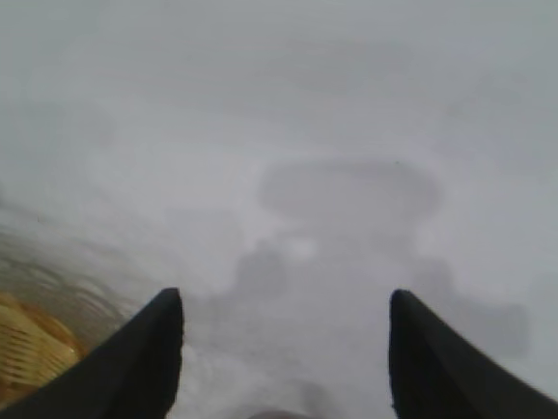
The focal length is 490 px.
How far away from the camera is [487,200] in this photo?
0.807 ft

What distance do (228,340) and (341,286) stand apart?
0.213ft

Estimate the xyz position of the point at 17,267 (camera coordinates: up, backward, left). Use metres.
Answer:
(-0.032, -0.280, 0.144)

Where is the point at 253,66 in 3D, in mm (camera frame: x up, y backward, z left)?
(79, -271, 14)

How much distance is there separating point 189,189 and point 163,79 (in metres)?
0.065

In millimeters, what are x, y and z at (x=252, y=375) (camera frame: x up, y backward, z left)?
(-84, -256, 13)

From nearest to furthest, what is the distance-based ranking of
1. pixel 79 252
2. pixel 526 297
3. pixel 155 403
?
pixel 155 403
pixel 526 297
pixel 79 252

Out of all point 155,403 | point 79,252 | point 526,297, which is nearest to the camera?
point 155,403

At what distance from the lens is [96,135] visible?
28.1 cm

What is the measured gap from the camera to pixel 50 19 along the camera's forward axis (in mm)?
293

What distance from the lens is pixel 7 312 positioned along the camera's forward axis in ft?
0.786

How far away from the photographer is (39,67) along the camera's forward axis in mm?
291

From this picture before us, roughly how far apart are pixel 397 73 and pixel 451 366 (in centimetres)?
20.1

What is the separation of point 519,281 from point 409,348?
163mm

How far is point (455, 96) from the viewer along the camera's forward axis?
0.253m

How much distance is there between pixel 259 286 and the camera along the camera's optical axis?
26.0cm

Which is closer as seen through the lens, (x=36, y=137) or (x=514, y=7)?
(x=514, y=7)

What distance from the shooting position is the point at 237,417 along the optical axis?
256 millimetres

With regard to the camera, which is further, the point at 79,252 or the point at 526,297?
the point at 79,252

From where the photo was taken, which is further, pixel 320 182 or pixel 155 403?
pixel 320 182

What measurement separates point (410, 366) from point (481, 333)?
0.156m

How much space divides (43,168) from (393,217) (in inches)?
7.71

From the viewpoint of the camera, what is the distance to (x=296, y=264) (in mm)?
257
